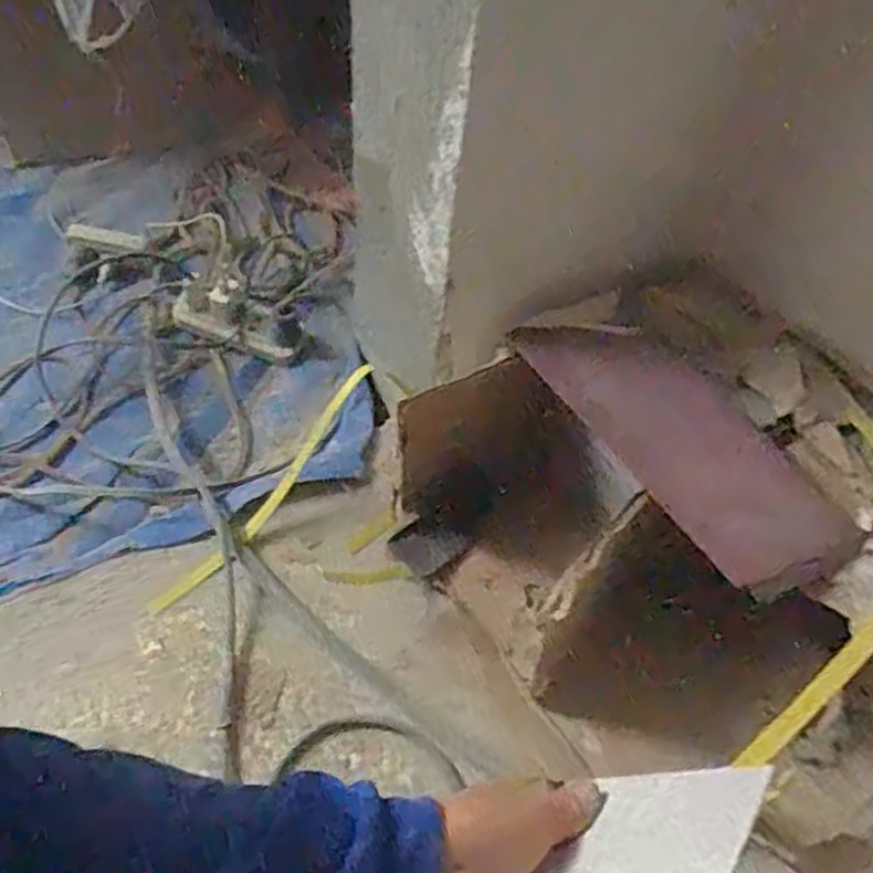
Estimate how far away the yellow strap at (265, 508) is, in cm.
70.3
